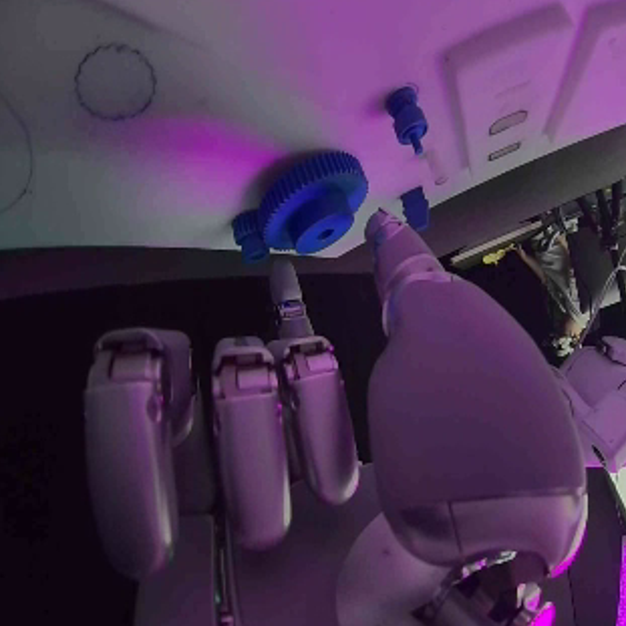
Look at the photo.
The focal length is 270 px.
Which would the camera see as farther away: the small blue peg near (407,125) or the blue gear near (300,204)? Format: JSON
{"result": "blue gear"}
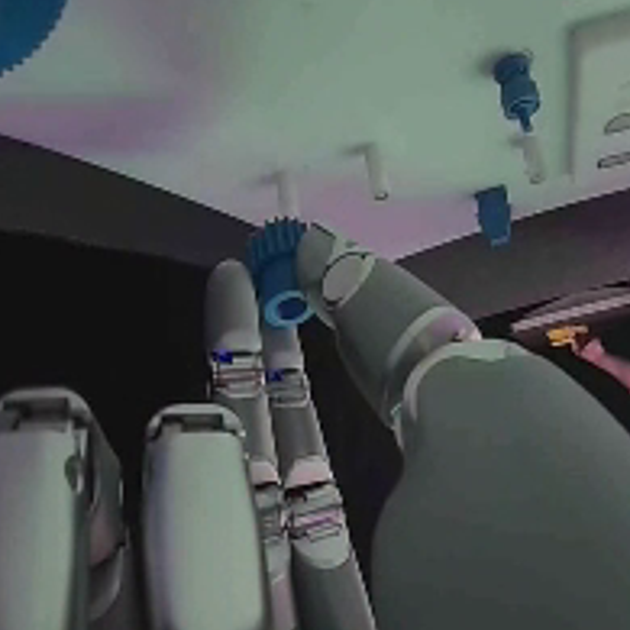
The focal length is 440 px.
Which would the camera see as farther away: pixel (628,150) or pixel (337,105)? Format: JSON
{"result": "pixel (628,150)"}
